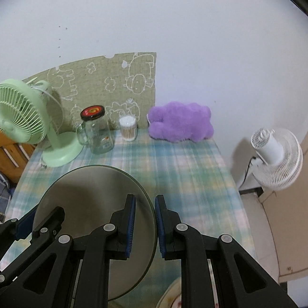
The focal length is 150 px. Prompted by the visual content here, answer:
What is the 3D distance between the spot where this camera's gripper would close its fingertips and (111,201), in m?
0.04

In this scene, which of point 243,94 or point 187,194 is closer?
point 187,194

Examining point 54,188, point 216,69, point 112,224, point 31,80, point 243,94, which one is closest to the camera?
point 112,224

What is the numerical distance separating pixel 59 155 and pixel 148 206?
42.9cm

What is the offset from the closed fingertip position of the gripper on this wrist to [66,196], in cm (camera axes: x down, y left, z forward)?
(0.1, 8.6, 0.6)

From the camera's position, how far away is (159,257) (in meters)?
0.24

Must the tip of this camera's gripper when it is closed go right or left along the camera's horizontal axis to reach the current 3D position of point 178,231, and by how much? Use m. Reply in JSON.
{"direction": "right", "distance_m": 0.022}

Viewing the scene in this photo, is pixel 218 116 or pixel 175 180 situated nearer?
pixel 175 180

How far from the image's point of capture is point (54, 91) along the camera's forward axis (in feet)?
1.28

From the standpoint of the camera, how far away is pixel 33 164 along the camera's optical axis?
0.40 m

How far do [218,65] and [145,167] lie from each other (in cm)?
41.2

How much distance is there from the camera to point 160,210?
0.322ft

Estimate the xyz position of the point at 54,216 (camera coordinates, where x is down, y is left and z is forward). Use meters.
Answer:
(0.062, 0.100, 0.112)

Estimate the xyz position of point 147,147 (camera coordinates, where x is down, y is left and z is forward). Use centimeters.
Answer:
(-2.0, 2.2, 46.4)

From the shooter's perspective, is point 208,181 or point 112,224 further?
point 208,181

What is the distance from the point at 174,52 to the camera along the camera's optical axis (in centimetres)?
36.2

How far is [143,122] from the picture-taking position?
53.5 cm

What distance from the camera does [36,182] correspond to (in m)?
0.35

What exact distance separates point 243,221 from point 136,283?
330 mm

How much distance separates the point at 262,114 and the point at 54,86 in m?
0.86

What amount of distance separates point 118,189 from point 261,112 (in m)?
0.71

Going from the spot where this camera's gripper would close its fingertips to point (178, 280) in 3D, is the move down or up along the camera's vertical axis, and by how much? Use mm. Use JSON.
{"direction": "down", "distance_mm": 171}

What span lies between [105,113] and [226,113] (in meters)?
0.47

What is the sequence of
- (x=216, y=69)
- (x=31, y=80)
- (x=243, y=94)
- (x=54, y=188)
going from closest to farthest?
1. (x=54, y=188)
2. (x=31, y=80)
3. (x=216, y=69)
4. (x=243, y=94)

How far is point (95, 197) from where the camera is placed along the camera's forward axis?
0.14 m

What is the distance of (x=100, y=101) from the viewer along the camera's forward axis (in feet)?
1.49

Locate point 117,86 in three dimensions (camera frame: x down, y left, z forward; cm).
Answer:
(-22.1, 11.4, 42.7)
